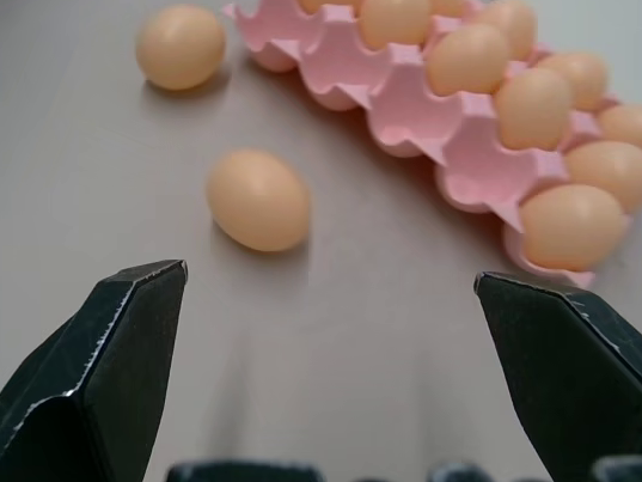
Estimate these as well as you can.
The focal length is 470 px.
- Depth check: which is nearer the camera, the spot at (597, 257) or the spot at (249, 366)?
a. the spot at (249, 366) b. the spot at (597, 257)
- a.
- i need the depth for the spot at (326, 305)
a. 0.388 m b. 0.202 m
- b.
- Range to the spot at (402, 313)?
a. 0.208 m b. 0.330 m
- a.
